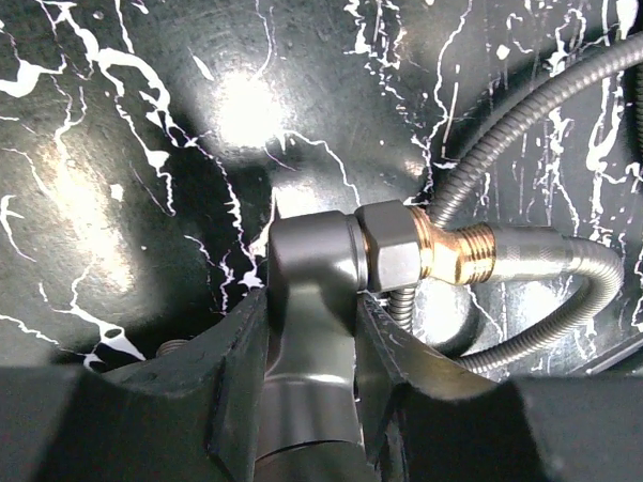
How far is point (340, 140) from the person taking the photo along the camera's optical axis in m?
0.191

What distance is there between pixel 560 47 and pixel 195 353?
0.760 ft

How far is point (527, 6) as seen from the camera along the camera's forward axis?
20.0 centimetres

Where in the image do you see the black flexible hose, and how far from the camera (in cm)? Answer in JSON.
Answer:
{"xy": [529, 102], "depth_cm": 19.9}

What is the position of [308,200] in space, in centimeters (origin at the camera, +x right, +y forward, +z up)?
(-0.6, 19.6, 1.9)

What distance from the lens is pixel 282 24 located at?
0.539 ft

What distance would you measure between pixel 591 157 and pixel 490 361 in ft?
0.456

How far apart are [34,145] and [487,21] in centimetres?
19.9

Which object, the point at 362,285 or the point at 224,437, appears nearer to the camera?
the point at 224,437

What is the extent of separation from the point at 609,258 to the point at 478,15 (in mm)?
121

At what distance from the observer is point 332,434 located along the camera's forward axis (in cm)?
13.3

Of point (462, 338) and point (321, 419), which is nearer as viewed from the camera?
point (321, 419)

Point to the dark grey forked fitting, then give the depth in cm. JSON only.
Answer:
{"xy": [312, 264], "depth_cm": 12.5}

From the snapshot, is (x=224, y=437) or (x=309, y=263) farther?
(x=309, y=263)

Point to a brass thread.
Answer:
(456, 251)

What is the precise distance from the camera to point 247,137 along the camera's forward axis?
175mm

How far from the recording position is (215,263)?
0.627 feet

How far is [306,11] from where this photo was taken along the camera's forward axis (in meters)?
0.165

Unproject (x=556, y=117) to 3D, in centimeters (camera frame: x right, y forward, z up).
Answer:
(13.0, 23.1, 6.9)

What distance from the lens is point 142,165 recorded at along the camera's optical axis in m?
0.165
